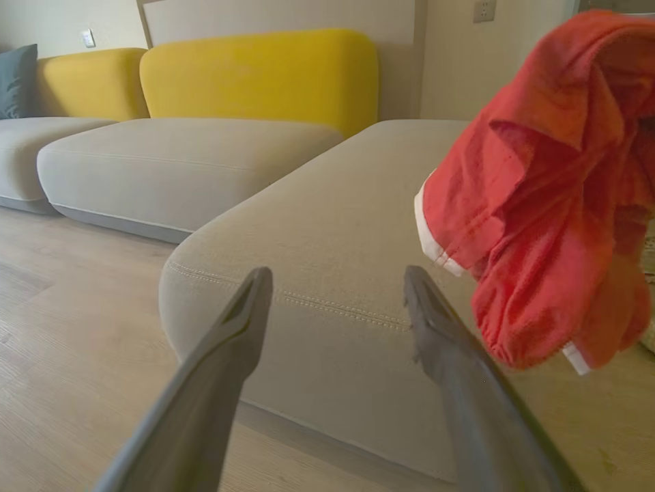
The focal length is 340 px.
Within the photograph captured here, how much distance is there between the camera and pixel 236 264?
1.597 ft

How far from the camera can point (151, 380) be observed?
0.756 metres

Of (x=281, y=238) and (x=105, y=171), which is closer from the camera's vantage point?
(x=281, y=238)

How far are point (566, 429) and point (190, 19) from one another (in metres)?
2.173

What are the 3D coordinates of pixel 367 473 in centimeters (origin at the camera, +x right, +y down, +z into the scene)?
(6.7, 38.2, 56.1)

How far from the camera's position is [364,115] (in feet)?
4.224

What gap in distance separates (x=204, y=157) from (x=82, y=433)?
711 millimetres

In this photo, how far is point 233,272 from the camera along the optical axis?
1.577 feet

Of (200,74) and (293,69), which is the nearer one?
(293,69)

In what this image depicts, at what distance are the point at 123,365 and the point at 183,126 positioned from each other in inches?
36.00

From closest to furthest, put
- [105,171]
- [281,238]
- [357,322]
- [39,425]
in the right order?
[357,322] < [281,238] < [39,425] < [105,171]

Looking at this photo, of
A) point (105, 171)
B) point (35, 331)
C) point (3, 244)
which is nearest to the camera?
point (35, 331)

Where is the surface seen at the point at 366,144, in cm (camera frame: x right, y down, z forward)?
(10.8, -28.9, 93.8)

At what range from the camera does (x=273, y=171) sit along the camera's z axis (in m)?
0.934

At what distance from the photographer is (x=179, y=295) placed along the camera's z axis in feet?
1.697

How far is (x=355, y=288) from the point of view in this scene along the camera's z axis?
415 mm

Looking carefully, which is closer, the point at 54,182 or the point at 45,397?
the point at 45,397

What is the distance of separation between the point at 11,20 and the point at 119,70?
1.557 metres

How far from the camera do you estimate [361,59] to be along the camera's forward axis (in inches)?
47.62

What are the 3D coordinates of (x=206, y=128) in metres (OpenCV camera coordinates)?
(-0.457, -0.445, 1.270)

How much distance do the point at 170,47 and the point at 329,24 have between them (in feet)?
2.495

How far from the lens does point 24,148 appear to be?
4.499ft

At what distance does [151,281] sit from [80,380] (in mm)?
364
